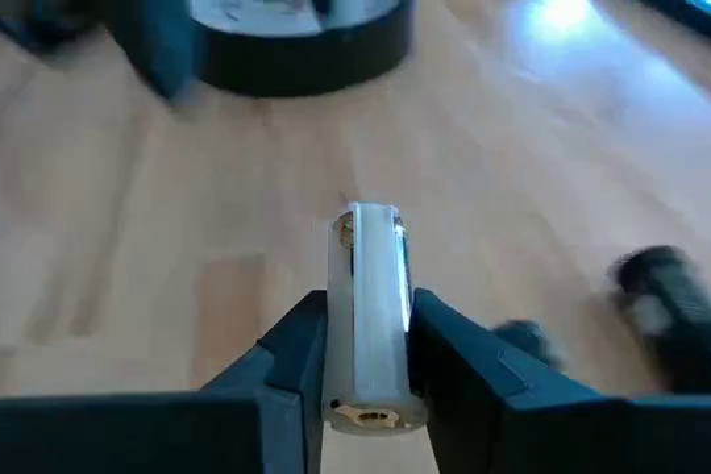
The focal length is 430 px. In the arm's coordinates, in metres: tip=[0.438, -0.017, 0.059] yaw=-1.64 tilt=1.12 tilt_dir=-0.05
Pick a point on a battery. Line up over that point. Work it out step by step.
Battery: pixel (369, 314)
Spot straight below the gripper: (377, 310)
Gap right in the image: about -0.003 m
Gap up in the image: about -0.012 m
Image right, in the arm's axes = (cos(yaw), sin(yaw)) = (cos(-1.64), sin(-1.64)) = (-0.069, -0.998)
Image up, in the arm's axes = (-sin(yaw), cos(yaw)) = (0.998, -0.069)
Move = gap right * image right + gap up * image up = -0.003 * (-0.069, -0.998) + (-0.012) * (0.998, -0.069) = (-0.012, 0.004) m
Target = tip + move = (0.438, -0.017) + (-0.012, 0.004) = (0.426, -0.013) m
Length of the move = sqrt((-0.012)^2 + 0.004^2) = 0.013 m
Lined up to begin with (within 0.02 m)? 0.013 < 0.02, so yes
